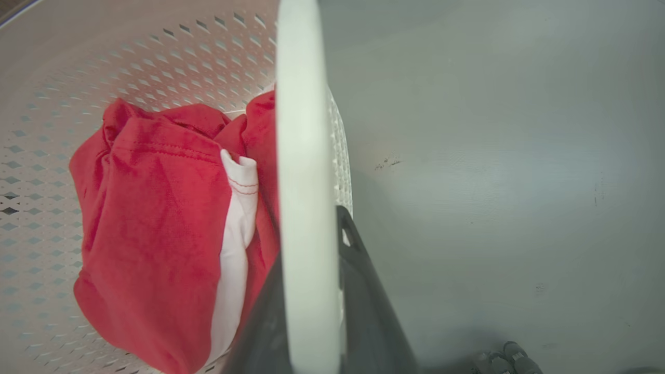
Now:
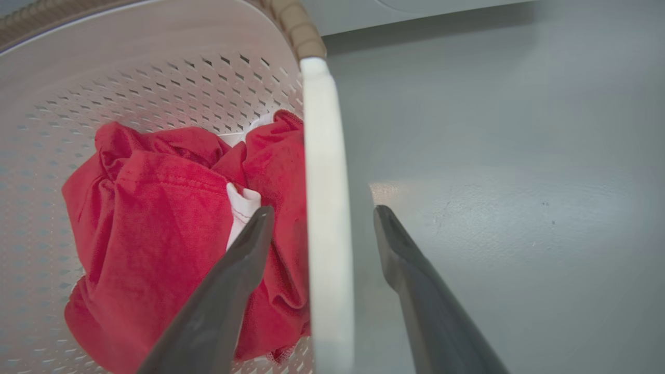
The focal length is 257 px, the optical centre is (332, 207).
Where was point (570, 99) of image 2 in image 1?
out of view
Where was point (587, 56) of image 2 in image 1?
out of view
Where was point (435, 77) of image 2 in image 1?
out of view
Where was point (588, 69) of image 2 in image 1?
out of view
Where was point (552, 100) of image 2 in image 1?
out of view
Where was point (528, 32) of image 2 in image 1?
out of view
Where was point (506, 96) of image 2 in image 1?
out of view
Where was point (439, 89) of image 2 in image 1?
out of view
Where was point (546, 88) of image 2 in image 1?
out of view
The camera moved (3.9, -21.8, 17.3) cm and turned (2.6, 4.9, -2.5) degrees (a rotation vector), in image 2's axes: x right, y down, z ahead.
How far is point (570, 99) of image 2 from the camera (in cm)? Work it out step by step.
In image 1: out of view, so can't triangulate
Depth by eye: about 17.0 cm
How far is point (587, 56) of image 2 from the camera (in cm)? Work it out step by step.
In image 1: out of view, so can't triangulate
Depth by eye: about 17.0 cm
